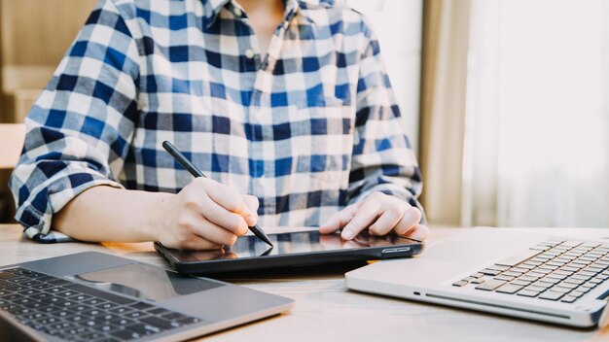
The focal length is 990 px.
<question>Looking at this photo, what's the depth of the surface at (260, 97)? Round it.</question>
<answer>50 inches</answer>
<question>Report the depth value at the surface at (99, 88). Round it.</question>
<answer>46 inches</answer>
<question>Let me know the depth of the digital tablet. Round it.</question>
<answer>35 inches</answer>
<question>How do the tablet screen and the surface at (268, 192) compare, which is closer to the camera?</question>
<answer>the tablet screen</answer>
<question>how far the tablet screen seen at (292, 246) from the laptop trackpad seen at (146, 281)
Round it.</question>
<answer>6 inches</answer>
<question>What's the distance from my viewpoint to the laptop trackpad? Round it.</question>
<answer>32 inches</answer>
